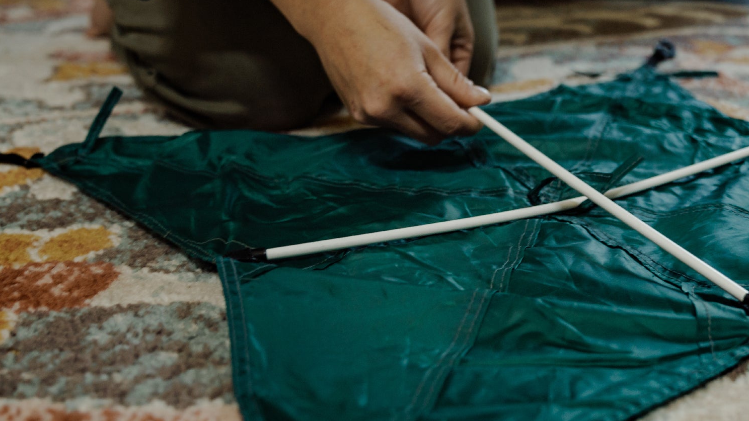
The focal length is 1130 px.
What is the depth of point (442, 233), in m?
0.836
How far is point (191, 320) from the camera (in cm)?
77.7
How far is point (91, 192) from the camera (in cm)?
91.6
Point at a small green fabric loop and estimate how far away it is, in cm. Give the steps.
Position in the image: (100, 120)
Endpoints: (82, 154), (118, 87)
Size in pixels = √((118 − 82)² + (154 − 87)²) = 76 px
Physical size ≈ 6.5 cm
Depth = focal length × physical size / size in pixels = 1130 × 6.5 / 76 = 96.6 cm
